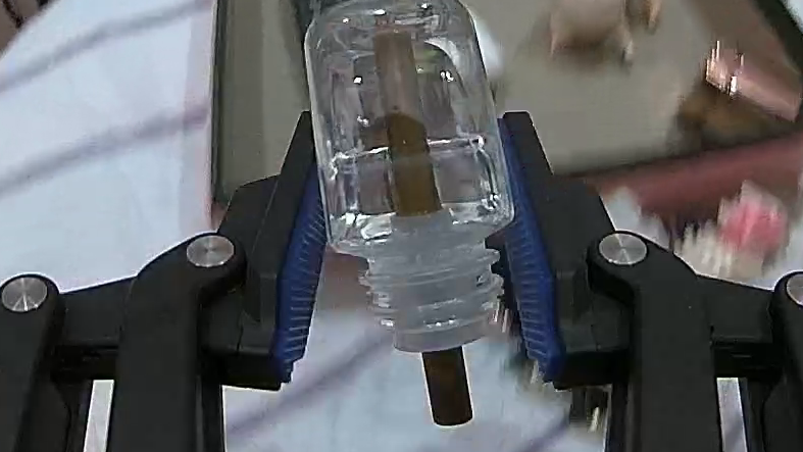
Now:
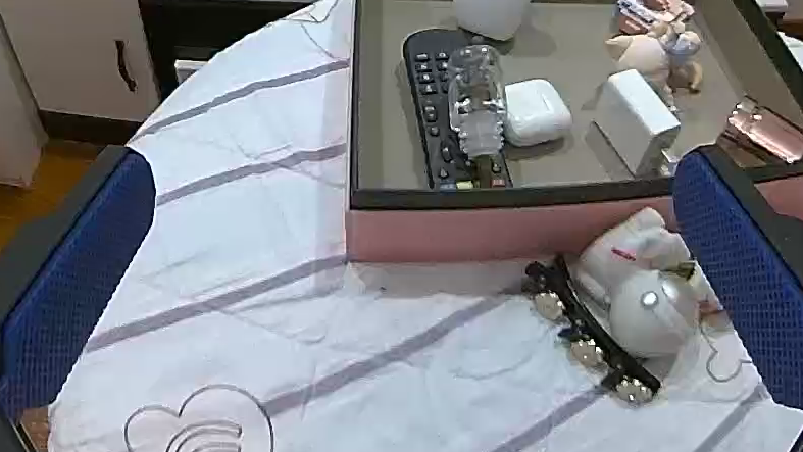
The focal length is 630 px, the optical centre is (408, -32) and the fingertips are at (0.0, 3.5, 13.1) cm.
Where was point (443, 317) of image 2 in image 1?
[352, 343]
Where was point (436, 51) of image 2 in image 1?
out of view
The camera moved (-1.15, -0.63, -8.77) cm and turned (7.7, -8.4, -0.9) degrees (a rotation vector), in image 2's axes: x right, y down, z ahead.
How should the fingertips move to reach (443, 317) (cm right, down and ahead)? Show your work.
In image 1: (352, 343)
Lens distortion: noticeable, but triangulation still works here
Without the rotation = (352, 343) rotated by (-7.7, 8.4, 0.9) degrees = (437, 467)
Parallax in y = 467 - 317 = 150 px
Pixels from centre = 467 - (-32) = 499 px
Depth = (focal length * move down - pixels from centre * move ahead) / parallax = (630 * (-0.63) - 499 * (-8.77)) / 150 = (-396.9 - (-4376.23)) / 150 = 3979.33 / 150 = 26.5 cm
Right of the camera ≈ 1.7 cm
Down from the camera ≈ 16.5 cm
Offset = (right, down, depth) - fingertips = (1.7, 16.5, 26.5) - (0.0, 3.5, 13.1) = (1.7, 13.0, 13.4) cm
Between the fingers? no
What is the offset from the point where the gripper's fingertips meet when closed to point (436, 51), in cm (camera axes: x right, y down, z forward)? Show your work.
In image 1: out of view, so can't triangulate
Depth ≈ 39.2 cm
Right of the camera = (x - centre x) * depth / focal length = (436 - 408) * 39.2 / 630 = 1.7 cm
Down from the camera = (y - centre y) * depth / focal length = (51 - (-32)) * 39.2 / 630 = 5.2 cm
Offset = (right, down, depth) - fingertips = (1.7, 5.2, 39.2) - (0.0, 3.5, 13.1) = (1.7, 1.7, 26.1) cm
Between the fingers? no
